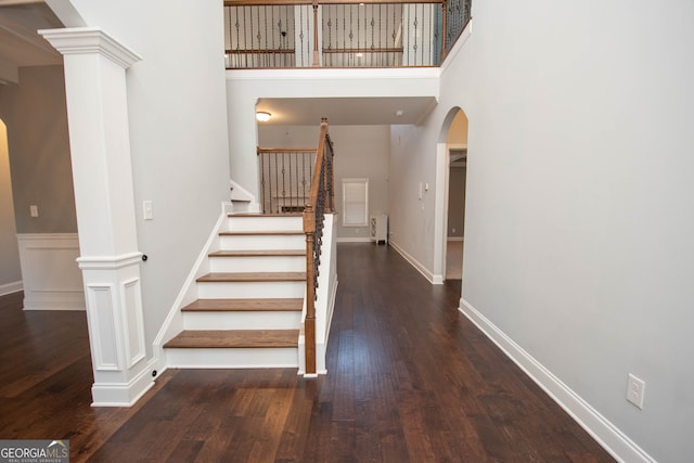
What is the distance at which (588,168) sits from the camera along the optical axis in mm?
1525

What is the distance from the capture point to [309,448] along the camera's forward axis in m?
1.43

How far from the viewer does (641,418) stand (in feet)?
4.19

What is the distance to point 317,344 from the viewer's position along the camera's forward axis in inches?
80.5

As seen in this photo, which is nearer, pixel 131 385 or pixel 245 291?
pixel 131 385

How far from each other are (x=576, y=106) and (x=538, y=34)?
67cm

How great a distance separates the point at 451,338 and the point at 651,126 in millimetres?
1966

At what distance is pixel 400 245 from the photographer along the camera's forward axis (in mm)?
6824

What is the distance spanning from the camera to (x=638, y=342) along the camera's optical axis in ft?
4.22

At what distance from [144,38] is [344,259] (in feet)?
15.9

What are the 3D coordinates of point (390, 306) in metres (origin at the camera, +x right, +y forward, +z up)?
(0.50, 3.38, -0.86)

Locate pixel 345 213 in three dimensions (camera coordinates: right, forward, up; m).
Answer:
(-0.05, 8.98, 0.56)

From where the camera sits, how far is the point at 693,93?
1.05 m

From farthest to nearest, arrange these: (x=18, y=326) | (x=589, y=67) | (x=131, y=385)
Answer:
(x=18, y=326) → (x=131, y=385) → (x=589, y=67)

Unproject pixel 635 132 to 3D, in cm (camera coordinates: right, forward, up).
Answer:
(123, 126, 42)

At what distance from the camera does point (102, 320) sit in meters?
1.70

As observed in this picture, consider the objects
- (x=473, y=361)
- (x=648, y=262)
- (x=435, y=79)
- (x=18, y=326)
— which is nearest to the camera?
(x=648, y=262)

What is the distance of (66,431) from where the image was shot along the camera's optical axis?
1.55 m

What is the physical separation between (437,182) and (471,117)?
4.11 ft

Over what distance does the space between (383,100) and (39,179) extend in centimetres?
421

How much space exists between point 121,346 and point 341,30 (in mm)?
8396

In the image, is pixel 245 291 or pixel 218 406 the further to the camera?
pixel 245 291
